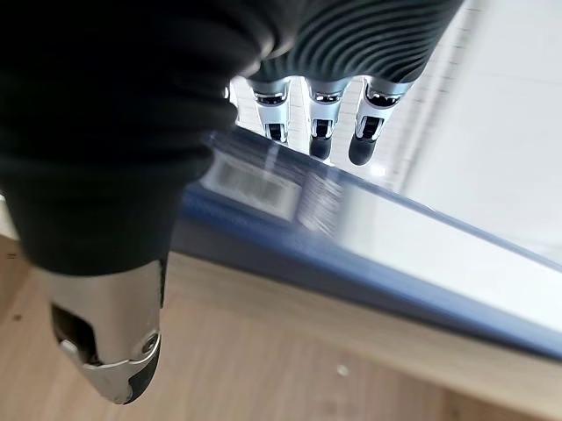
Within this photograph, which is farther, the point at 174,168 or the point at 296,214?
the point at 296,214

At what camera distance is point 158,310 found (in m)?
0.100

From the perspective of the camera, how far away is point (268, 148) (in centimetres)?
14.7

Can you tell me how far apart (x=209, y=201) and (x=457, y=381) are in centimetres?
19.0

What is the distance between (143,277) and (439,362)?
0.175 meters

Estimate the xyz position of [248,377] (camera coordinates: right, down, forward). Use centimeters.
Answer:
(-2.4, 19.2, 34.6)

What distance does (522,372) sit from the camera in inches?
5.57

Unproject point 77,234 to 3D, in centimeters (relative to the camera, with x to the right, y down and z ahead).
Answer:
(-4.8, 0.3, 7.0)

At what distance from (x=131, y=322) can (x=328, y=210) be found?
88mm

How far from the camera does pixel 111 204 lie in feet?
0.206

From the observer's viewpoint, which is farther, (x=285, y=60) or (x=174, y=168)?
(x=285, y=60)

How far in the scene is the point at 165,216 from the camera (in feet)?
0.251

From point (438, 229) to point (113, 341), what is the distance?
0.142 meters

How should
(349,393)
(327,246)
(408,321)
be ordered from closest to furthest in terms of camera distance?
(327,246) → (408,321) → (349,393)

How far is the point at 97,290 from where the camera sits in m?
0.083

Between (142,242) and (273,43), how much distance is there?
60mm

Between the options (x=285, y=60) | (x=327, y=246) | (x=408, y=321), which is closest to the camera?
(x=285, y=60)

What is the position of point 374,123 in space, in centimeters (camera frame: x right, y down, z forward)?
(6.2, -5.8, 15.9)

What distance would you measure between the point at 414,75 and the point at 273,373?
0.345 m

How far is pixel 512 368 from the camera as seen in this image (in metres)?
0.142

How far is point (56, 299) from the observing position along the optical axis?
0.086 meters

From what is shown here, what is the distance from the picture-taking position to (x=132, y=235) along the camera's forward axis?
74 millimetres

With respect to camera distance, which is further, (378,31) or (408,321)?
(408,321)
